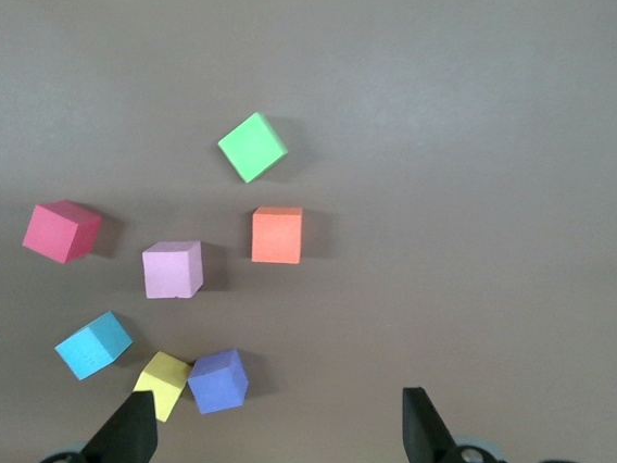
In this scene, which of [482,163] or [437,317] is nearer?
[482,163]

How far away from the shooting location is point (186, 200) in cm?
58.2

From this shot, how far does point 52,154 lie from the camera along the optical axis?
576 millimetres

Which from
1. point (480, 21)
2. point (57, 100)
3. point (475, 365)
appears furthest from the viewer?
point (475, 365)

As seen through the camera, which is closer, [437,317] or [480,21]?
[480,21]

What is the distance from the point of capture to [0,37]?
0.55 m

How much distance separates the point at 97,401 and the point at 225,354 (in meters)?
0.23

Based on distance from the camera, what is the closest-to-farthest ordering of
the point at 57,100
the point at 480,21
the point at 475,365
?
the point at 480,21, the point at 57,100, the point at 475,365

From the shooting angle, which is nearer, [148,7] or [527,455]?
[148,7]

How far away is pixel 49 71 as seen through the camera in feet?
1.82

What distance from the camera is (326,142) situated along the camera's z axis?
0.56 metres

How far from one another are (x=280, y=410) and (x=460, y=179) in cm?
43.0

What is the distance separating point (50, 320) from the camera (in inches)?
24.63

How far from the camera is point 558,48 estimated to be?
522mm

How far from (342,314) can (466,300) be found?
17.6cm

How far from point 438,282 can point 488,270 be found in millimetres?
70

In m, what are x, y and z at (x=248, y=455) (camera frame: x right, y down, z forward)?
(-0.096, 0.358, 0.659)

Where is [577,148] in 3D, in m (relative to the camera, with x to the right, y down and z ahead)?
(0.349, -0.108, 0.545)

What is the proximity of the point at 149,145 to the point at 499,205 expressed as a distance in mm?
478

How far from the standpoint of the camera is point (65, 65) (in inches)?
21.71

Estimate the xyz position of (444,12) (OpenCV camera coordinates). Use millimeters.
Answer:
(168, -270, 520)

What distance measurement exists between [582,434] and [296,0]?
74.1cm

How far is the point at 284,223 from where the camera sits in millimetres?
522
